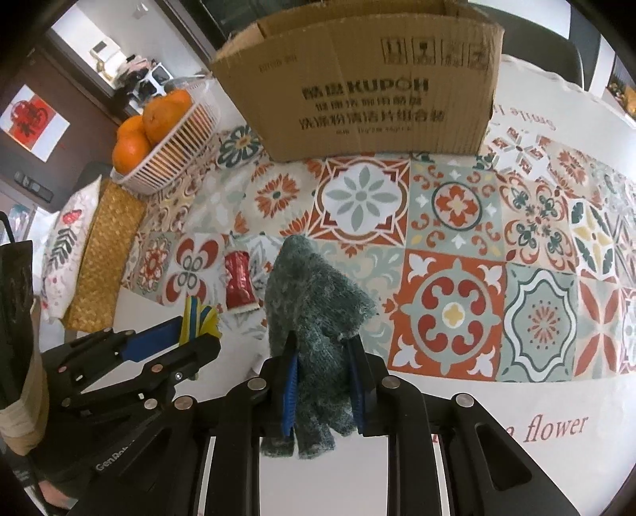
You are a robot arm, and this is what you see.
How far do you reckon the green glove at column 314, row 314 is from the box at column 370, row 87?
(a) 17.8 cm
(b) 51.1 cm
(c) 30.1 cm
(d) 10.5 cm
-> (a) 17.8 cm
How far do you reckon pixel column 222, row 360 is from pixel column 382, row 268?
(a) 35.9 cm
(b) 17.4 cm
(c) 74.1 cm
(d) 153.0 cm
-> (b) 17.4 cm
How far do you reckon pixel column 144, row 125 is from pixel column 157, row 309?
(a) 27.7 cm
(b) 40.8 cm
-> (a) 27.7 cm
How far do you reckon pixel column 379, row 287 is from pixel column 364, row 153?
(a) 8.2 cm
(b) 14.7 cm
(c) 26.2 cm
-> (b) 14.7 cm
